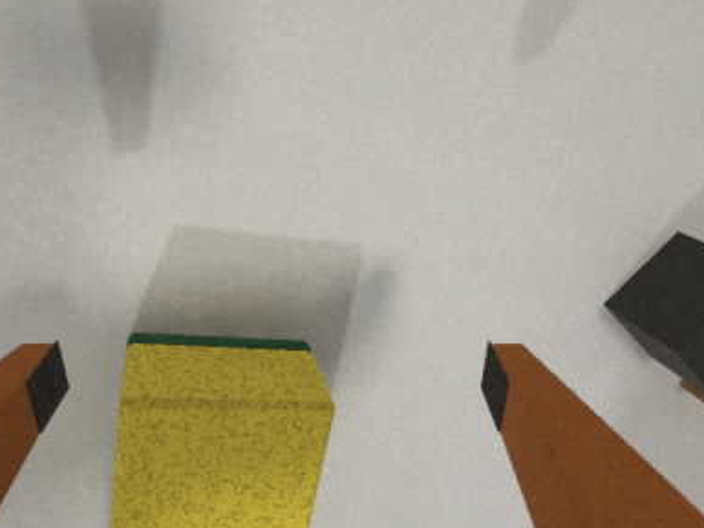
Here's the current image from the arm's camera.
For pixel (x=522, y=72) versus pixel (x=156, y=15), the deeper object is pixel (x=522, y=72).
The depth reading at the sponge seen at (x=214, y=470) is 16.3 centimeters.
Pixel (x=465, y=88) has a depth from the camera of 18.2 centimeters.
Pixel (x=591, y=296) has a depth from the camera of 22.6 centimeters.
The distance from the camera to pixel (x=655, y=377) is 25.1 centimeters.
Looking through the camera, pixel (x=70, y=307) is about 17.4 centimeters away.
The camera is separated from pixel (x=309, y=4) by 16.2 centimeters.
